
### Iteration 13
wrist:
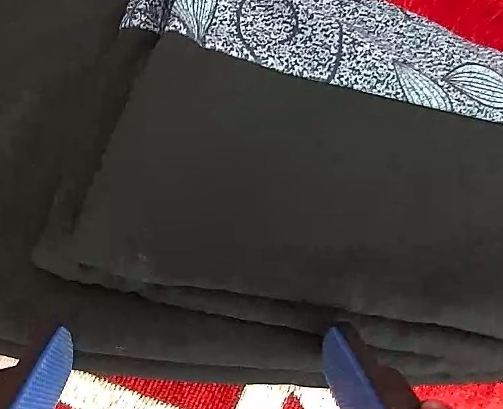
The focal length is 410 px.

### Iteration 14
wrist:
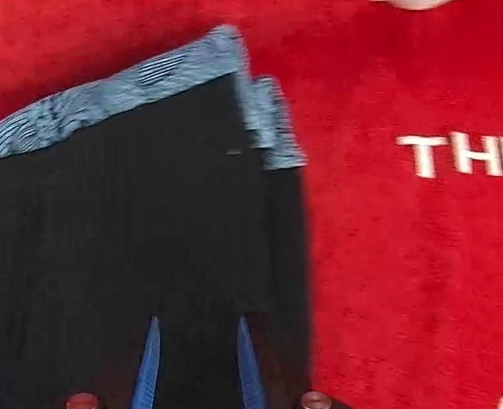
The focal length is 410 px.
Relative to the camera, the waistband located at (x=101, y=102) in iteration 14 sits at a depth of 8.0 inches.
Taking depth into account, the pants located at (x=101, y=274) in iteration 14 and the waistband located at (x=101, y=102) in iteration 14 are 3.7 inches apart.
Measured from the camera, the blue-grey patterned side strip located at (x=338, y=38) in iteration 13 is 6.1 inches away.
